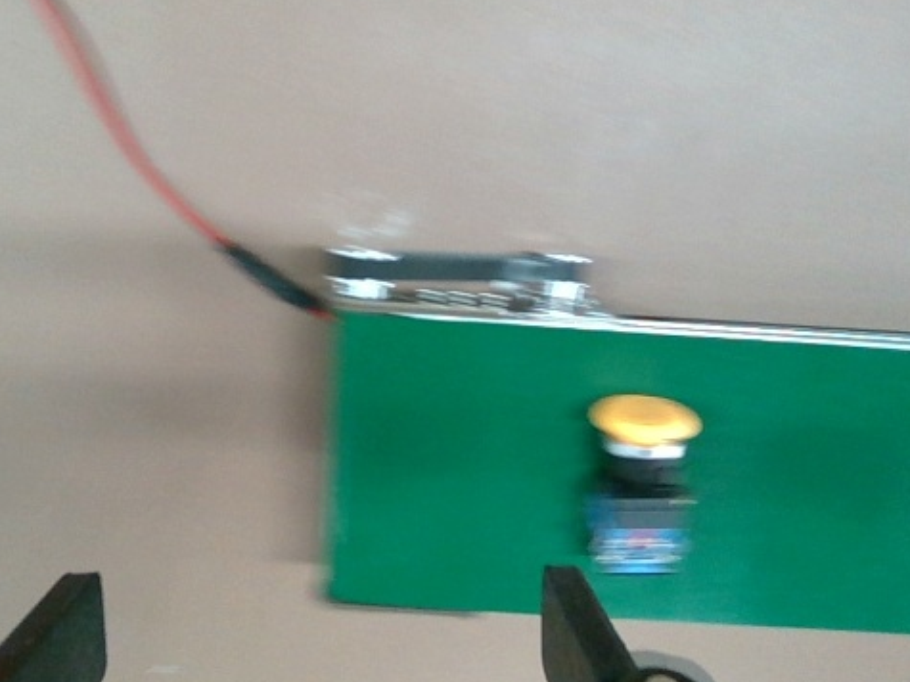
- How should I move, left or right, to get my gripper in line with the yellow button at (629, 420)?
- Looks like right.
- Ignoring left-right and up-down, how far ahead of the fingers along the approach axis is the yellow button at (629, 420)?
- Approx. 17.7cm.
